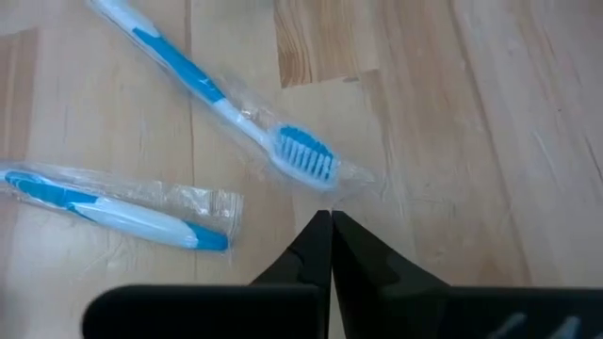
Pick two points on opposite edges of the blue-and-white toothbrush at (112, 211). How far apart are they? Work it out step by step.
Actual size ≈ 1.2 cm
Edges: (108, 226), (117, 199)
Apparent size = √((117 - 108)² + (226 - 199)²) = 28 px
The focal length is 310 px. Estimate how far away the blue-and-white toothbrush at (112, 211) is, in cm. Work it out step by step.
Depth = focal length · actual size / apparent size = 310 · 1.2 / 28 = 13.3 cm
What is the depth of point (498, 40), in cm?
12.2
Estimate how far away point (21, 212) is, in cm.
14.9
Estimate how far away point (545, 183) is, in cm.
10.7
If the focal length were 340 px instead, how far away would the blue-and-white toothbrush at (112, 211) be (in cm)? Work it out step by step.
Depth = focal length · actual size / apparent size = 340 · 1.2 / 28 = 14.6 cm
